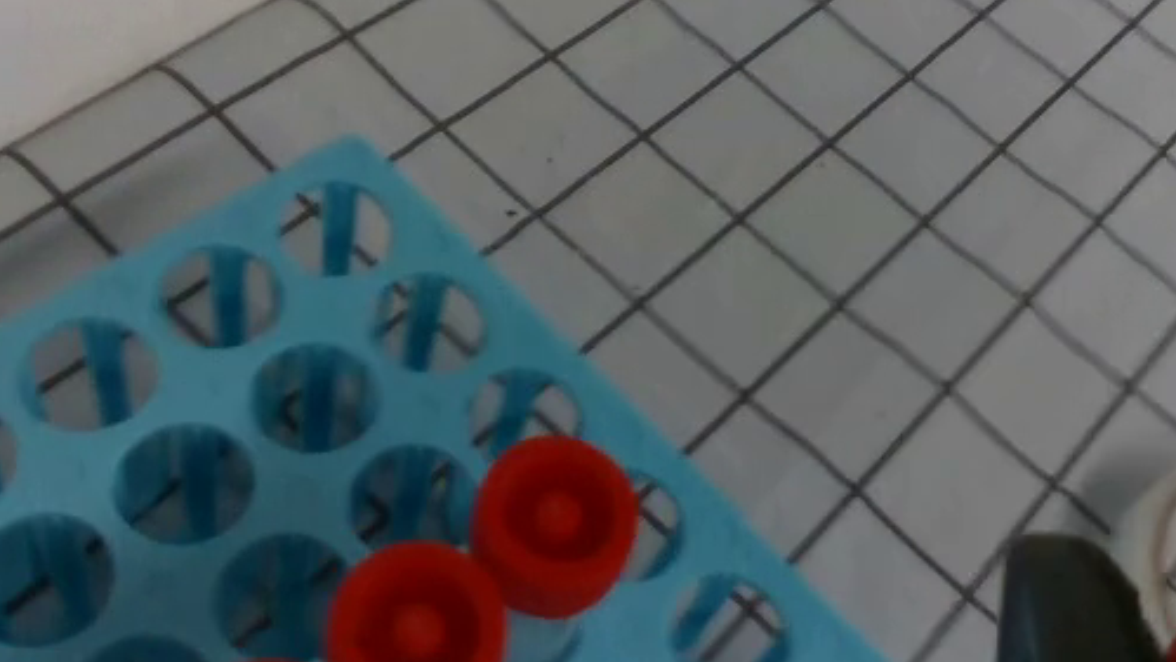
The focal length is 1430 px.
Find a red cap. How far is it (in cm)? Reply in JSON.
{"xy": [555, 507], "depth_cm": 24.8}
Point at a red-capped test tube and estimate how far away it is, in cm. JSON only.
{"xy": [418, 613], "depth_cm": 23.0}
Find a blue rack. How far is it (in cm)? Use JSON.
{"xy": [182, 460], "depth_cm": 30.6}
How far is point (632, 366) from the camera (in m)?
0.395
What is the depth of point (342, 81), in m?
0.424
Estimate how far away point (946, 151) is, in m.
0.476
